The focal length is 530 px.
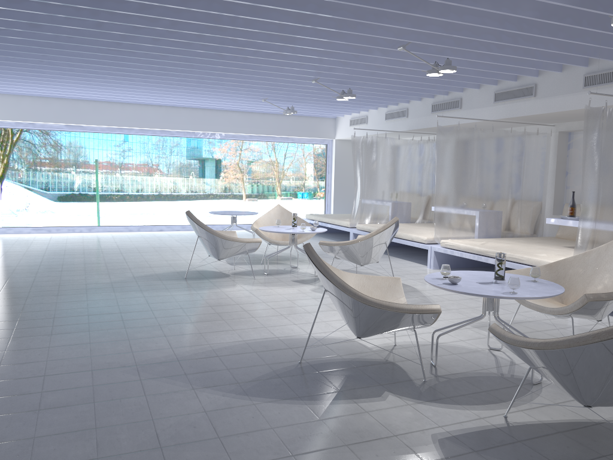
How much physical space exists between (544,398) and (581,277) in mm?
1475

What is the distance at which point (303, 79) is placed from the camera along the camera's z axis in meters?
7.20

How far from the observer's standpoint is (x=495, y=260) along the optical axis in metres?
3.29

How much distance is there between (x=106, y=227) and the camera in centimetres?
1019

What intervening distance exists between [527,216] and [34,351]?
21.2 feet

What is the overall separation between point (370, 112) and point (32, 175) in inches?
279

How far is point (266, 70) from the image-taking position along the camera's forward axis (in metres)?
6.63

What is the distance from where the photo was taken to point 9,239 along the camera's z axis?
8.77 metres

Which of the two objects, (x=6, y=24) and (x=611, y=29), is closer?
(x=611, y=29)

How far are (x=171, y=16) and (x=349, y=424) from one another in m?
3.60

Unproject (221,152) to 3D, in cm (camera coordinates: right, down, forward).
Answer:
(-201, -184, 1257)

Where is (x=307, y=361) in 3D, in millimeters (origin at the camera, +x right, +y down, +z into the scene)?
(6, 830, 3354)

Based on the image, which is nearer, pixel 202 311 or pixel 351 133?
pixel 202 311

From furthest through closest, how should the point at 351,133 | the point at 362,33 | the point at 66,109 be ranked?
1. the point at 351,133
2. the point at 66,109
3. the point at 362,33

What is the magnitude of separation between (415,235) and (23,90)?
22.7 ft

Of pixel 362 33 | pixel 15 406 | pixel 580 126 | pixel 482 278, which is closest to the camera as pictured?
pixel 15 406

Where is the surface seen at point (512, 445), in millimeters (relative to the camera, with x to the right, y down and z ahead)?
(909, 954, 2346)

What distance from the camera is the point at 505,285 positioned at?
3.23 meters

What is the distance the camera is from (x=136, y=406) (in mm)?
2650

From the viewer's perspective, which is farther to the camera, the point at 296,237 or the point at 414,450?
the point at 296,237

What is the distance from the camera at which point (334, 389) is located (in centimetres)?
292

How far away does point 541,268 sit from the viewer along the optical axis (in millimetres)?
4199

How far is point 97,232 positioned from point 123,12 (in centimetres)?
655
